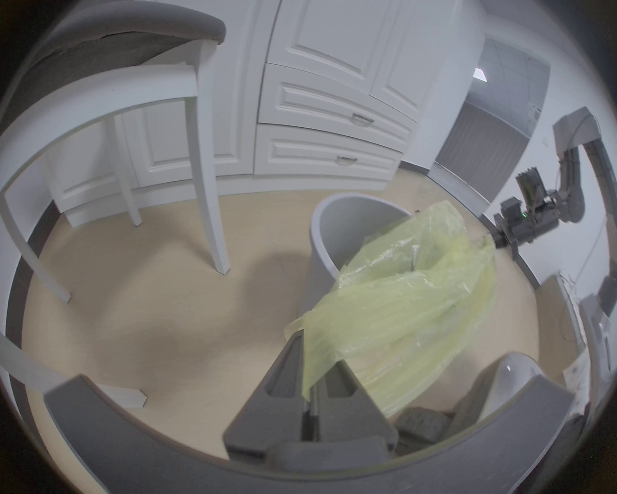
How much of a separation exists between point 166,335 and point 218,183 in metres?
0.496

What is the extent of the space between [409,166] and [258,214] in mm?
2012

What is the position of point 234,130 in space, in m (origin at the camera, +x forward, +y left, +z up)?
(0.418, 0.224, 0.355)

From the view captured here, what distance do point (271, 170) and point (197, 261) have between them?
0.405 metres

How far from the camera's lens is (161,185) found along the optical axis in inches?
16.67

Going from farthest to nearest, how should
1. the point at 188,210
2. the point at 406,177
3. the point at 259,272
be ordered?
the point at 406,177 > the point at 188,210 > the point at 259,272

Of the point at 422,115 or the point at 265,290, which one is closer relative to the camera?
the point at 265,290

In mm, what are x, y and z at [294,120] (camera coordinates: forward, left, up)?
(465, 45, 417)

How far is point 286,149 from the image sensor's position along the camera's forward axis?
0.540m

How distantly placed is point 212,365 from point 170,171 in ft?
1.798

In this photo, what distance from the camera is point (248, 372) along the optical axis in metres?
0.246

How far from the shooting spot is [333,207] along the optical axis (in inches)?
9.28

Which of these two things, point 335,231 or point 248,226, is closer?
point 335,231

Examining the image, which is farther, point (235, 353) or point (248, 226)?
point (248, 226)

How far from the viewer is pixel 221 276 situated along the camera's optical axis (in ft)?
1.194

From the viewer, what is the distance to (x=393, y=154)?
2.477 ft

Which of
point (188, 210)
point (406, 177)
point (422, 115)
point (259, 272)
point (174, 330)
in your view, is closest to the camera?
point (174, 330)

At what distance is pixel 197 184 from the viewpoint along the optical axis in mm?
208

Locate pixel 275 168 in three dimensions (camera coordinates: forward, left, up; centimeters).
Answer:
(57.8, 12.2, 29.4)

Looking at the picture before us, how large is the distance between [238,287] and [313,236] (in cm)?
26.8

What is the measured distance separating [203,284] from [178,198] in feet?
1.231

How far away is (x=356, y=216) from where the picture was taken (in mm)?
282

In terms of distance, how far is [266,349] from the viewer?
0.929ft
